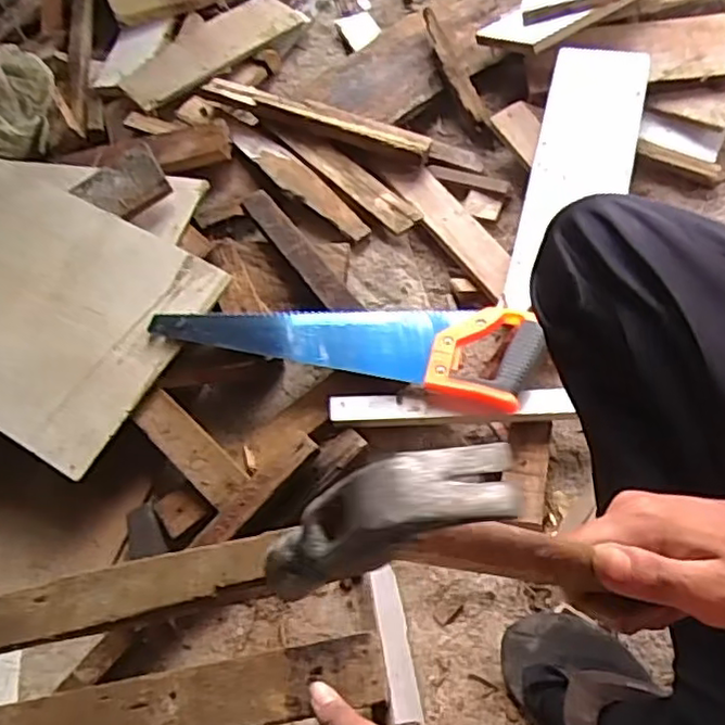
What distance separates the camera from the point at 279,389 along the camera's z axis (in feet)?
2.603

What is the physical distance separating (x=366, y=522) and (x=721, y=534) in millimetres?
191

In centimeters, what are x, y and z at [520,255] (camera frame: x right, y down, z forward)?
(18.9, -12.7, 82.3)

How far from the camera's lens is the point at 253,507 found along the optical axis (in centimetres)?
67.8

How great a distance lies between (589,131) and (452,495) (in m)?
0.807

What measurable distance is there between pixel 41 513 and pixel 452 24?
34.12 inches

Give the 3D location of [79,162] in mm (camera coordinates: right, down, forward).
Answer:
(-380, -269, 983)

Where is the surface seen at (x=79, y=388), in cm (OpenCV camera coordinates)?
(-30.0, 2.8, 76.7)

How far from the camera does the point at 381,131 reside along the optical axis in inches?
37.00

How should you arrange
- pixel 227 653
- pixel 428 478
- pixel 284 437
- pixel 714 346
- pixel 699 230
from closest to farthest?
1. pixel 428 478
2. pixel 714 346
3. pixel 699 230
4. pixel 227 653
5. pixel 284 437

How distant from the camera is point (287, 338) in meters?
0.759

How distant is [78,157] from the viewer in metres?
0.983

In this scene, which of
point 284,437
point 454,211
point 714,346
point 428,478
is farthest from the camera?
point 454,211

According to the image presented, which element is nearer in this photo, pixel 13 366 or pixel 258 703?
pixel 258 703

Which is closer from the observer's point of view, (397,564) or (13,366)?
(397,564)

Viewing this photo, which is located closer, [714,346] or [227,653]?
[714,346]

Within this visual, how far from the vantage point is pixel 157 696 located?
0.484 metres

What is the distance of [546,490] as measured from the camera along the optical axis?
2.295 ft

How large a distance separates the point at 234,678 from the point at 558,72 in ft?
2.636

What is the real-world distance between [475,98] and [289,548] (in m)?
0.862

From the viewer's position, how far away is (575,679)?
1.827 ft

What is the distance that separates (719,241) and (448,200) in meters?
0.452

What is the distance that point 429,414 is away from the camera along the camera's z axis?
0.716 m
